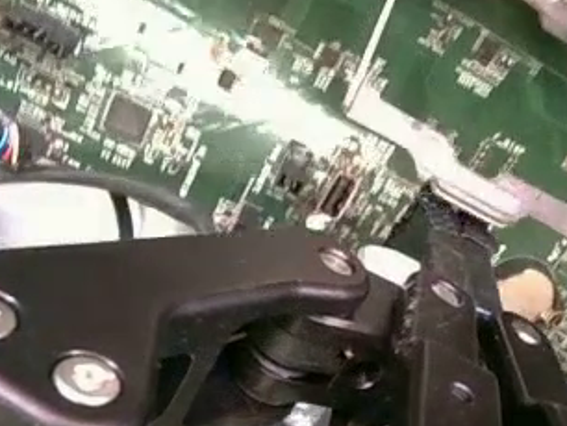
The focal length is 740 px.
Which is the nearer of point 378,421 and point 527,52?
point 378,421

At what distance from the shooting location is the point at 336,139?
0.203m

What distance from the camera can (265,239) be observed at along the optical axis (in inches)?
4.46

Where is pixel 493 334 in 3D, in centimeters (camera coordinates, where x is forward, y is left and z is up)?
(12.3, -3.6, -2.1)

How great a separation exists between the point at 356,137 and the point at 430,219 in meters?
0.052

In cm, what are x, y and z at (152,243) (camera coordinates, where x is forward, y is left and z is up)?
(10.0, 1.7, -0.4)

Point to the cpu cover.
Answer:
[499,193]

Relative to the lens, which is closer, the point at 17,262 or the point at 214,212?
the point at 17,262

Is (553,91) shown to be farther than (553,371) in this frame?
Yes

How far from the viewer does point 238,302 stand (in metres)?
0.096

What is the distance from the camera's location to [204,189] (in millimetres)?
216

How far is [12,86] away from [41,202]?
0.043m

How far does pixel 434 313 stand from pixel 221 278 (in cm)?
3.7

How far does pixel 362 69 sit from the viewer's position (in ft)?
0.629

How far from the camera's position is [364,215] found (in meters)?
0.213

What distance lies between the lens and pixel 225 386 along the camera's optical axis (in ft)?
0.354

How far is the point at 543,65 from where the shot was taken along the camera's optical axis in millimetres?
187

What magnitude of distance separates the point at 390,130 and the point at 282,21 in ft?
0.127
